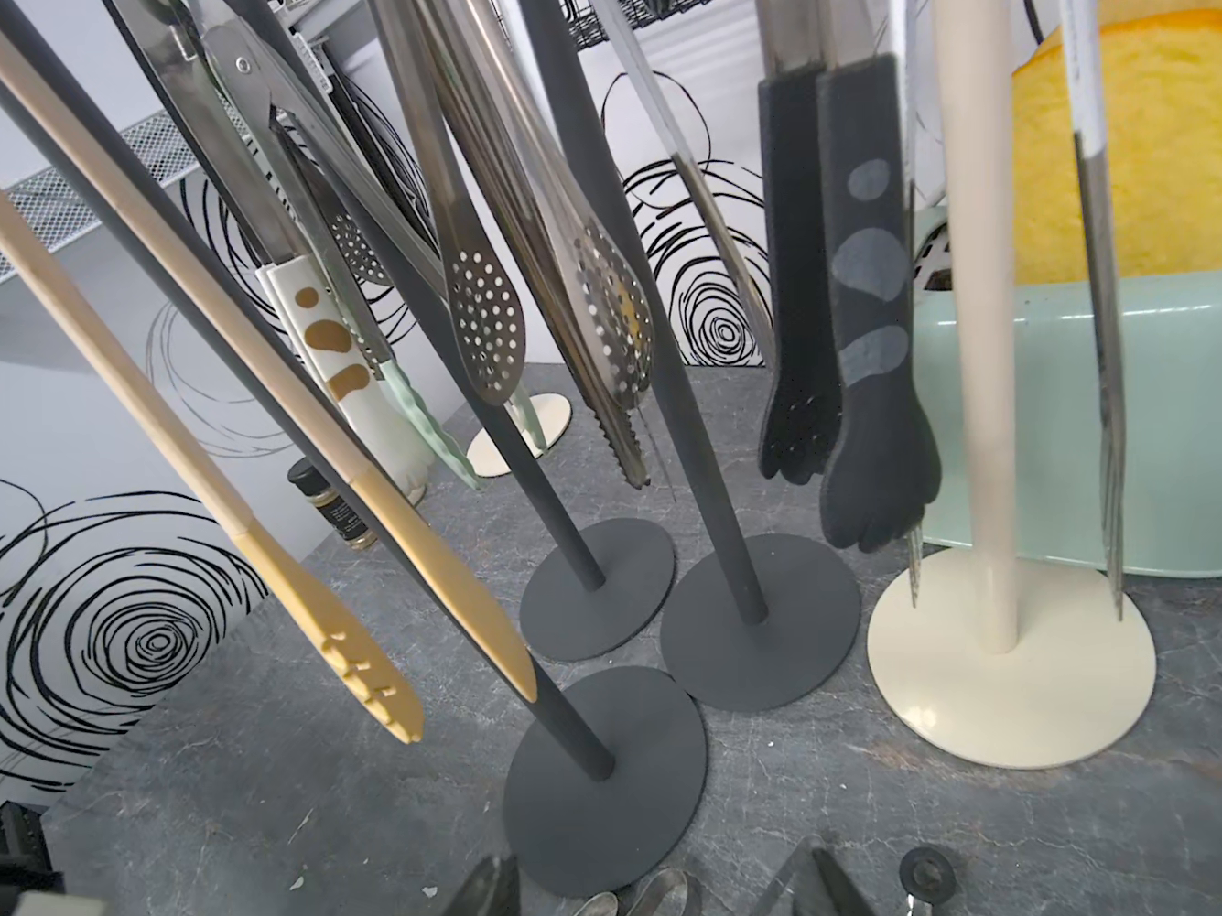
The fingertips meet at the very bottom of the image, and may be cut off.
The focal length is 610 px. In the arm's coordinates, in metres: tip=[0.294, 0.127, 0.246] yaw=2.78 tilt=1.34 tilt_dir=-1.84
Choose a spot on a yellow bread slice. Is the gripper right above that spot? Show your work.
Yellow bread slice: at (1194, 67)
Going straight down, the gripper lands: below the picture
Error right in the picture ~ 0.215 m
Error up in the picture ~ 0.247 m
Picture right, in the arm's axes = (cos(yaw), sin(yaw)) = (cos(2.78), sin(2.78)) = (-0.935, 0.354)
Picture up, in the arm's axes = (-sin(yaw), cos(yaw)) = (-0.354, -0.935)
Move = error right * picture right + error up * picture up = 0.215 * (-0.935, 0.354) + 0.247 * (-0.354, -0.935) = (-0.288, -0.155) m
Target = tip + move = (0.294, 0.127) + (-0.288, -0.155) = (0.006, -0.028) m
Distance to move = sqrt((-0.288)**2 + (-0.155)**2) = 0.327 m
Lined up (within 0.02 m)? 0.327 >= 0.02, so no
